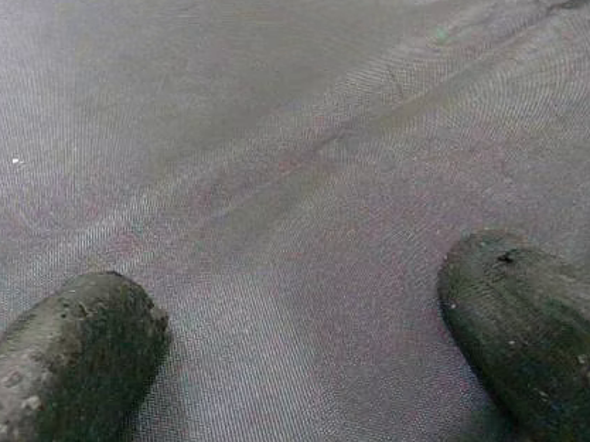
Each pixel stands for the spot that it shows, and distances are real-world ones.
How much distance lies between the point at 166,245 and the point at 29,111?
63 mm

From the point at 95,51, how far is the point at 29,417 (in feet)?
0.439

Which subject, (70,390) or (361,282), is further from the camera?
(361,282)

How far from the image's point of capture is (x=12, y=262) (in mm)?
115

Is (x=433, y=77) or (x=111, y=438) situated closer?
(x=111, y=438)

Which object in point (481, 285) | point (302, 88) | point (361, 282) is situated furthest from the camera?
point (302, 88)

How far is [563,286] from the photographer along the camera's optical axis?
0.074 m

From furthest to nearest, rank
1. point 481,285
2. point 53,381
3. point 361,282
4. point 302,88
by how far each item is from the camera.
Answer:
point 302,88, point 361,282, point 481,285, point 53,381

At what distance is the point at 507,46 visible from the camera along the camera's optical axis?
0.175m

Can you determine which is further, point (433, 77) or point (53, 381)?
point (433, 77)

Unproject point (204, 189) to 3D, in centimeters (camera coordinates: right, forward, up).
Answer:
(-2.1, 13.1, 0.7)

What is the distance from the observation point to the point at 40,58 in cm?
16.7

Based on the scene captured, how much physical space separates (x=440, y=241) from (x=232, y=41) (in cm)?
9.5

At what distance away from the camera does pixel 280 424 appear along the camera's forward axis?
0.308ft

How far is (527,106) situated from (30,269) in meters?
0.128

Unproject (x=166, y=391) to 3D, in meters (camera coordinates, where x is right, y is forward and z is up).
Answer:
(-0.022, 0.097, -0.029)

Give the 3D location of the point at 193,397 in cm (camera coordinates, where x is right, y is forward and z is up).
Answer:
(-1.7, 9.7, -3.0)

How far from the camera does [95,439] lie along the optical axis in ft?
0.242

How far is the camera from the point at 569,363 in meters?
0.068

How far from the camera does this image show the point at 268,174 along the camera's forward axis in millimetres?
135

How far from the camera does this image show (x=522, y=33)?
0.180 metres

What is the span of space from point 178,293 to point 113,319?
0.028m

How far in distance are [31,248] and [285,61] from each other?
8.9cm
